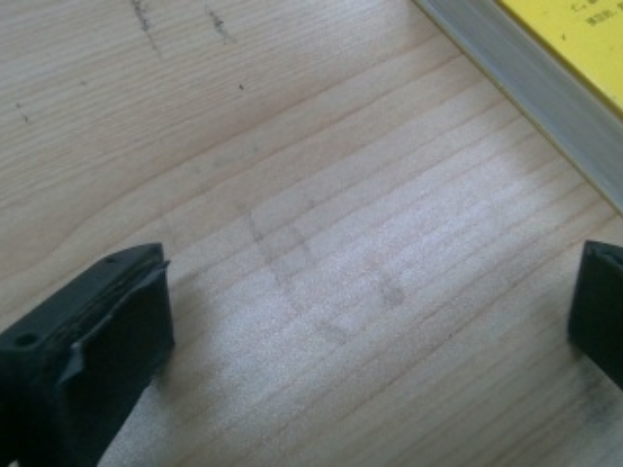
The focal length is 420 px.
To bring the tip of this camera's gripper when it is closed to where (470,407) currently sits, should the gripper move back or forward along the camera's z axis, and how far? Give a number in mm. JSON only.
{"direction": "back", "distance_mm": 22}

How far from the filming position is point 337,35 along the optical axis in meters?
0.132

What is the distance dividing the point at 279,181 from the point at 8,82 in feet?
0.294

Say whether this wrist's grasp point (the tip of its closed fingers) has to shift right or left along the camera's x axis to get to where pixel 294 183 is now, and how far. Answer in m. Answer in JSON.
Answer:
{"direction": "left", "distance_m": 0.018}

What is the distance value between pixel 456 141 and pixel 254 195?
5.8cm

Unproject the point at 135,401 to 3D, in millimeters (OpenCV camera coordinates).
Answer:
(-31, 29, 74)

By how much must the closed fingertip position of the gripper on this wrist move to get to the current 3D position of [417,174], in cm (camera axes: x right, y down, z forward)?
(1.4, -2.2, 0.0)

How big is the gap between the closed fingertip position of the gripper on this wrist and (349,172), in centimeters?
2.3

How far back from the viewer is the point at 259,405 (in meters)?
0.092

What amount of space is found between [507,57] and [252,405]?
0.113 m

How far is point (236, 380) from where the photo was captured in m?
0.095

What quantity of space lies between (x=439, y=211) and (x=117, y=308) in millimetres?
77

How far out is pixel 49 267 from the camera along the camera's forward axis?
0.106 meters

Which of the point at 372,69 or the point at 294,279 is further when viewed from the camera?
the point at 372,69

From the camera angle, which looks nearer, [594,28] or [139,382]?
[139,382]

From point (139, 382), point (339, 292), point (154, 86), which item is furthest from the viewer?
point (154, 86)

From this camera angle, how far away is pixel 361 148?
0.116 m

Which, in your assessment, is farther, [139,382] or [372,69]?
[372,69]

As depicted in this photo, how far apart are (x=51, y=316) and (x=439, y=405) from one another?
0.076m

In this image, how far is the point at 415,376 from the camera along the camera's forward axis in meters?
0.093

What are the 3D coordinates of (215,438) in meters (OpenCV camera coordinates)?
(-0.021, 0.044, 0.090)

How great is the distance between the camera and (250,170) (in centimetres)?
11.4

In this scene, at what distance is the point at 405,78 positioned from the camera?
0.124m

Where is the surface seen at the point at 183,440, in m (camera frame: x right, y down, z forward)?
(-0.027, 0.044, 0.090)

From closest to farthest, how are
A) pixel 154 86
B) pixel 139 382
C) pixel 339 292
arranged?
pixel 139 382 < pixel 339 292 < pixel 154 86

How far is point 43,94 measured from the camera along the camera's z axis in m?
0.126
